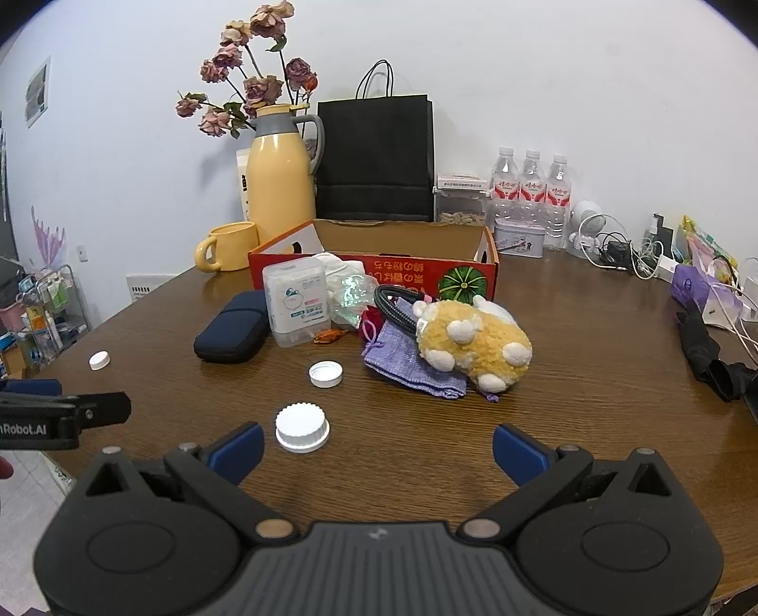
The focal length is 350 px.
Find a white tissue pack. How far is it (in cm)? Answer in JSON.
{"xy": [296, 303], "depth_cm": 35.5}
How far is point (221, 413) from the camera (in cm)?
28.0
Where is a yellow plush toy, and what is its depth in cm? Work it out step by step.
Position in the image: (474, 344)
Edges: (412, 309), (528, 368)
Size in the image = √((528 - 412)² + (368 - 309)²) = 130 px
Actual size ≈ 11.1 cm
Distance = focal length × actual size / size in the image = 350 × 11.1 / 130 = 29.9 cm
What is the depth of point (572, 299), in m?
0.482
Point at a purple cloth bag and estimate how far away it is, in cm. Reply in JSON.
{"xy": [412, 365], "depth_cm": 30.7}
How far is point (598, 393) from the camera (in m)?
0.289
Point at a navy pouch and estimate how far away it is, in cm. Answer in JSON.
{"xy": [232, 329], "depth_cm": 35.8}
